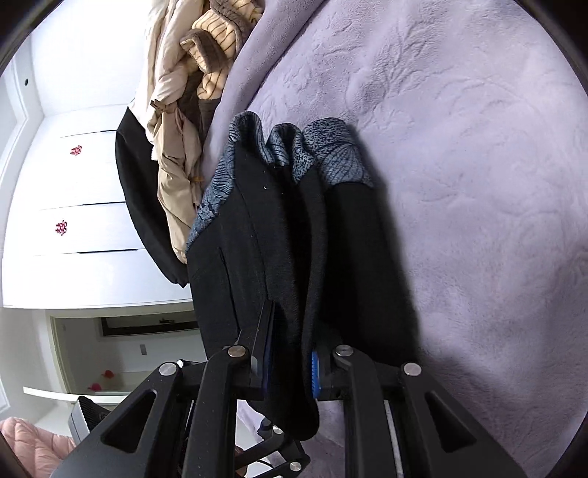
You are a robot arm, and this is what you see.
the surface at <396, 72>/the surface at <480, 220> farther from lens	the surface at <396, 72>
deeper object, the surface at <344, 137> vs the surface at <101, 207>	the surface at <101, 207>
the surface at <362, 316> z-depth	12 cm
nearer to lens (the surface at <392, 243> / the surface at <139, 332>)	the surface at <392, 243>
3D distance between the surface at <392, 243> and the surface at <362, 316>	5 cm
